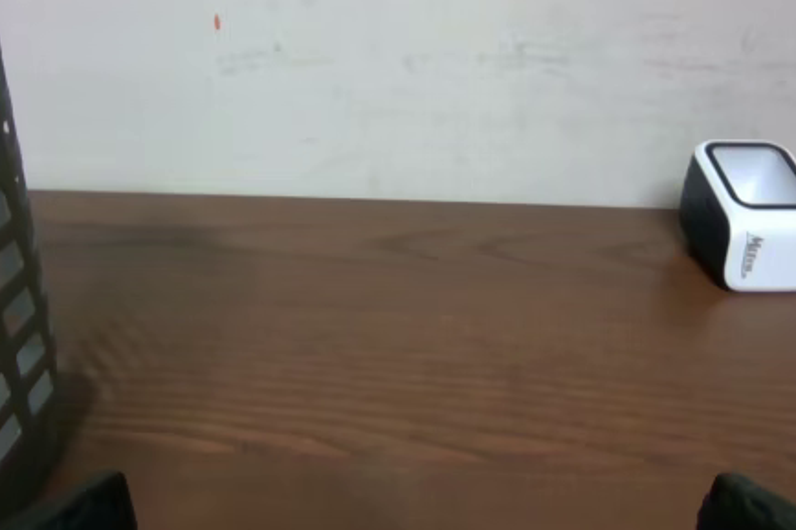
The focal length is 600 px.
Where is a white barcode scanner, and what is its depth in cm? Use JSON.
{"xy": [762, 228], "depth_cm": 44.7}
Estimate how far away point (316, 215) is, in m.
0.58
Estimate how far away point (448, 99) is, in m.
0.56
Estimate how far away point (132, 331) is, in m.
0.41
